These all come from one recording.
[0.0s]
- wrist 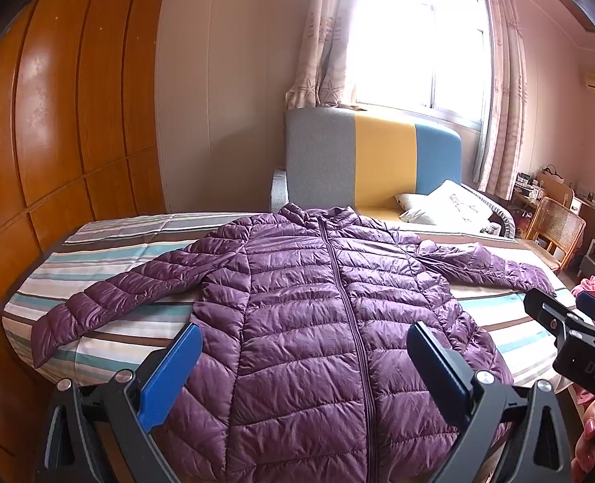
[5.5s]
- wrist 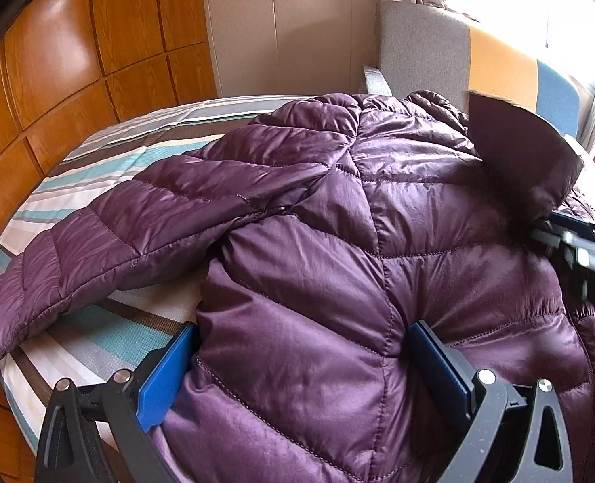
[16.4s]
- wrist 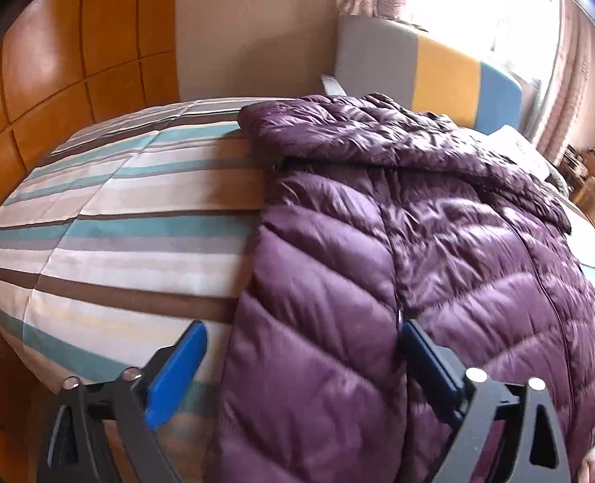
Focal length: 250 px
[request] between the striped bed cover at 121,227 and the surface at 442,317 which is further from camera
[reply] the striped bed cover at 121,227
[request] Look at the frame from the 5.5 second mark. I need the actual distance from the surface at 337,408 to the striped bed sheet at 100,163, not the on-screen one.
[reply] 0.44 m
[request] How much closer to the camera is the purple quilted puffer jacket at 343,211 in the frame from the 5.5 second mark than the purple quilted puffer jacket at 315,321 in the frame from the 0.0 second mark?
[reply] 0.19 m
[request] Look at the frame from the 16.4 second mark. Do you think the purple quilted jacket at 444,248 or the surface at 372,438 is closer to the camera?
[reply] the surface at 372,438
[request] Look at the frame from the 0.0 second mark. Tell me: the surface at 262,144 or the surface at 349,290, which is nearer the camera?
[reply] the surface at 349,290
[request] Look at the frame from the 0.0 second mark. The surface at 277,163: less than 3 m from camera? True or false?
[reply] true
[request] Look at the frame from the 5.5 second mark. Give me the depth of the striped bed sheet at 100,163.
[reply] 0.30 m
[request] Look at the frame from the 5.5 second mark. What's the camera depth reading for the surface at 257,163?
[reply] 0.17 m
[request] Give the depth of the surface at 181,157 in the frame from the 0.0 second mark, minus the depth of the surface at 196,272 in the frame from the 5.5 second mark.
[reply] 1.41 m
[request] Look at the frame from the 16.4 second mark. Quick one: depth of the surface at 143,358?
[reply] 0.10 m
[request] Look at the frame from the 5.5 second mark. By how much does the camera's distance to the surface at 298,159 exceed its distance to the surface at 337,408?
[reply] 0.10 m
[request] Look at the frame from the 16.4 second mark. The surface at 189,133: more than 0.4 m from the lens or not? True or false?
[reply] false
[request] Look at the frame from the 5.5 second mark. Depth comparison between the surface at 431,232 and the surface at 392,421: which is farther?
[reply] the surface at 431,232
